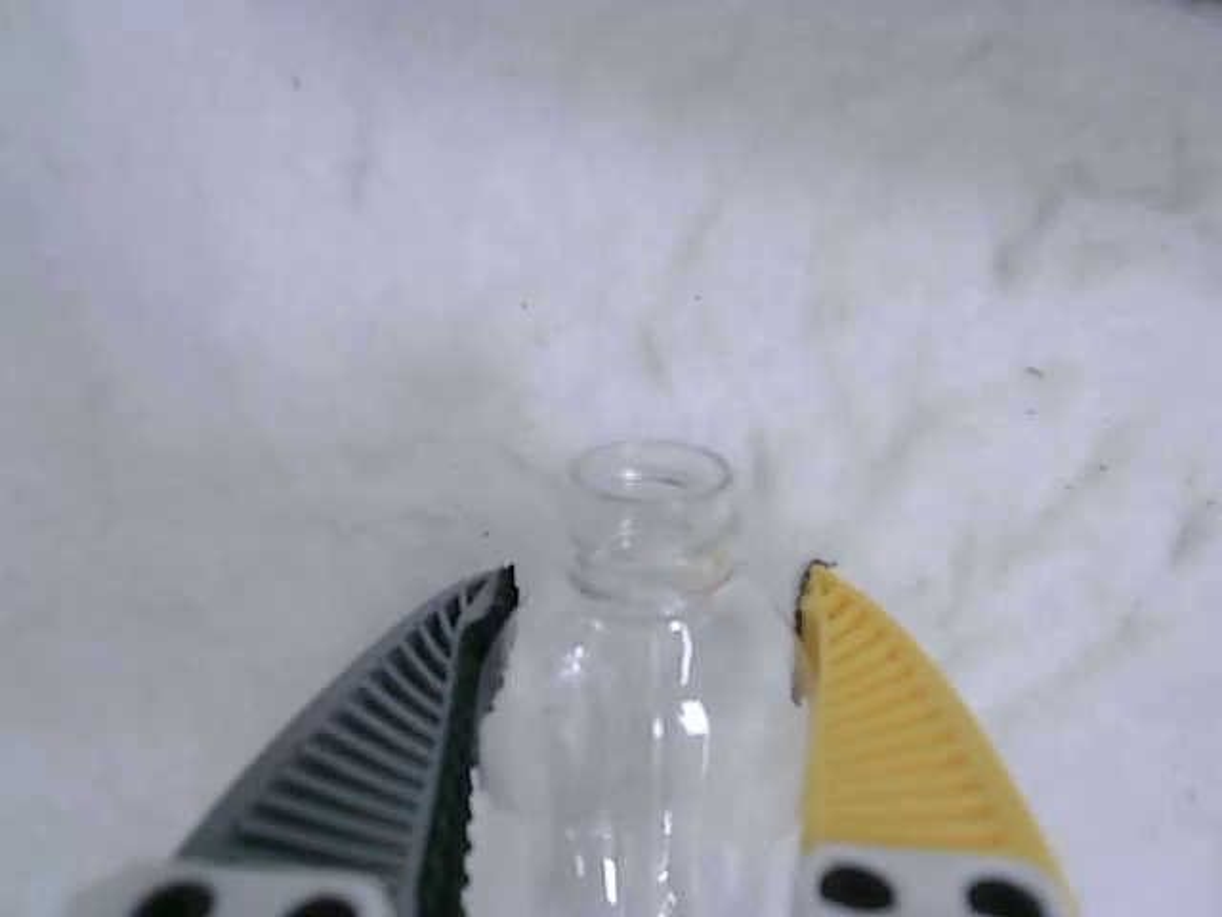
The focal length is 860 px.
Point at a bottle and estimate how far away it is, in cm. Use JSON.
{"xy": [684, 639], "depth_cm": 13.7}
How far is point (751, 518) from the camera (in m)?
0.137
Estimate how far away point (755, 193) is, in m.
0.130
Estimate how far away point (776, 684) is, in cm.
13.5
